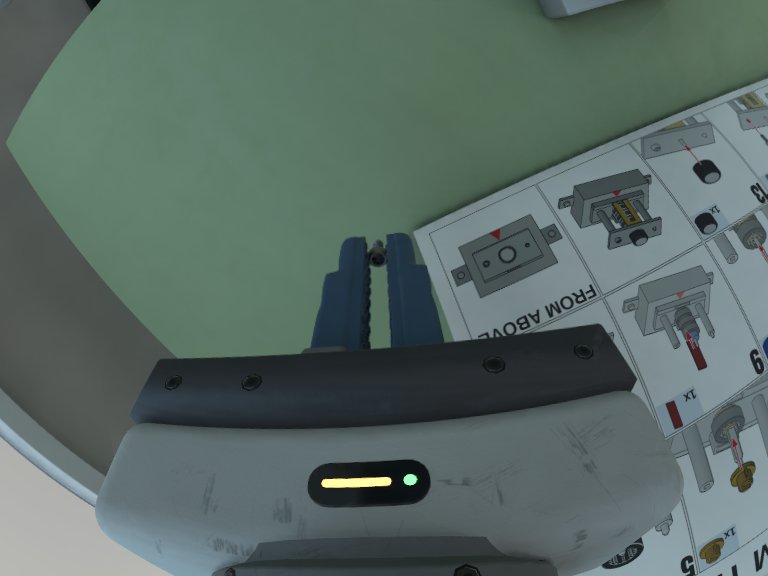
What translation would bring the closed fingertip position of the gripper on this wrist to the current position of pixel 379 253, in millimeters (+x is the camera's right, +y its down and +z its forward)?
(1, 0, -5)

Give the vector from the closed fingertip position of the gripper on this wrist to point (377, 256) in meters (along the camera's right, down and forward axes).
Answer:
(0.000, 0.001, 0.000)

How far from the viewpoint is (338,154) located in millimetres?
221

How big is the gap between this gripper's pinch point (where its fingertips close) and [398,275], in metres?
0.039

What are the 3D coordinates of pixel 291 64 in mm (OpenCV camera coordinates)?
(-56, -134, 187)

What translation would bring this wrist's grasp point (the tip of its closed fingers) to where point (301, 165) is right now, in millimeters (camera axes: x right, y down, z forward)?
(-51, -64, 61)

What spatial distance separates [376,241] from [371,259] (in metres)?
0.014

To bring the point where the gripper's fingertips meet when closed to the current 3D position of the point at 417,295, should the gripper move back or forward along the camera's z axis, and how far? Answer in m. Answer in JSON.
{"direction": "back", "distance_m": 0.048}

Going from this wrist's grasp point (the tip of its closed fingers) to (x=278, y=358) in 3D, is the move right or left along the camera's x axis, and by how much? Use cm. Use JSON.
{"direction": "left", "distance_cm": 2.1}

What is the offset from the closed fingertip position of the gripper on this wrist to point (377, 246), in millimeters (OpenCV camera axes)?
(0, -3, -2)

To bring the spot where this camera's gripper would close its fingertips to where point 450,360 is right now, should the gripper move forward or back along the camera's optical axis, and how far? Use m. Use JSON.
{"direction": "back", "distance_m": 0.090}

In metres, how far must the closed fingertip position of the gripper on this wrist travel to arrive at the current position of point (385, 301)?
0.126

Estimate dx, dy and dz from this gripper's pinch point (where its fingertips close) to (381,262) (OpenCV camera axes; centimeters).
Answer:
(0.2, 0.4, -0.1)

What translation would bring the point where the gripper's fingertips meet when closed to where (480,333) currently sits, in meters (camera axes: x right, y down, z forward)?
(0.058, 0.041, 0.041)

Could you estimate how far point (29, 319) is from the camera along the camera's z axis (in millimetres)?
354

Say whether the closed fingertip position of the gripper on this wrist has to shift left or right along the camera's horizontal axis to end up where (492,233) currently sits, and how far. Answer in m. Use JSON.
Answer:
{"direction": "right", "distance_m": 0.071}

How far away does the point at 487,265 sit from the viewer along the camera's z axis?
21.7 centimetres

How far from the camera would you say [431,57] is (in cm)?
18.8
